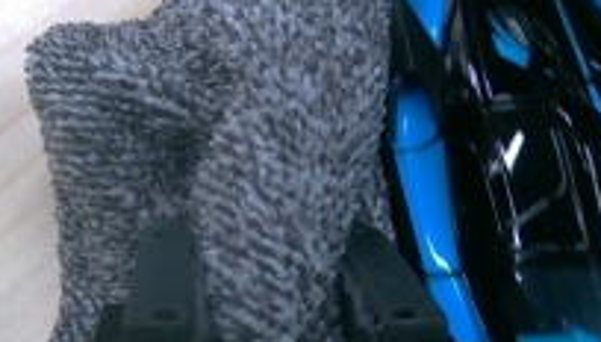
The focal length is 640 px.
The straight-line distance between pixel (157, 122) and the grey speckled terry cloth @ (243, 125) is 0.016 m.
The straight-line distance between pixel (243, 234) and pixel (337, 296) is 0.014 m.
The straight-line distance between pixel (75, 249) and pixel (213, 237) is 0.035 m.
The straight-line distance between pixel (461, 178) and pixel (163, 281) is 0.059 m.
